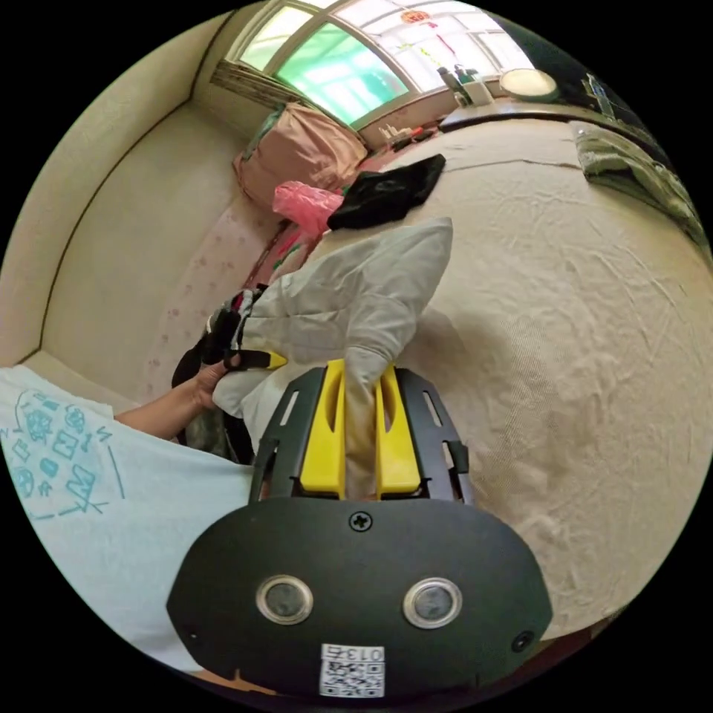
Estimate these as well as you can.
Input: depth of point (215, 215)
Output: It's about 1524 mm away.
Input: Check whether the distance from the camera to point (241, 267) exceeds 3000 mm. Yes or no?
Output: no
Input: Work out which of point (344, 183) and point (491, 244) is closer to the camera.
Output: Point (491, 244) is closest.
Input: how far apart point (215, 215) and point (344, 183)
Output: My estimate is 1430 mm.
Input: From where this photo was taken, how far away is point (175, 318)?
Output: Roughly 1649 mm.
